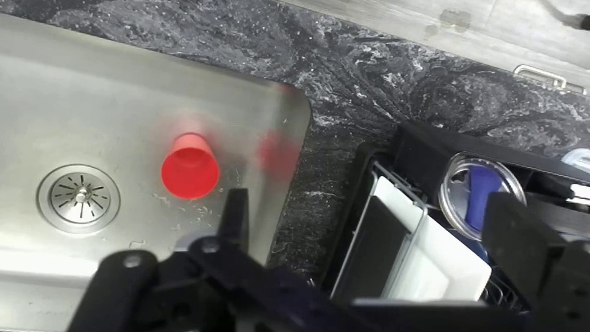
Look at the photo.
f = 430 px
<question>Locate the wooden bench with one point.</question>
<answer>Not in the image.</answer>
<question>Please report the distance between the lens and the surface at (308,198).</question>
<answer>56.7 centimeters.</answer>
<question>how far the surface at (107,57) from the bench at (348,73)</question>
<answer>32.3 centimeters.</answer>
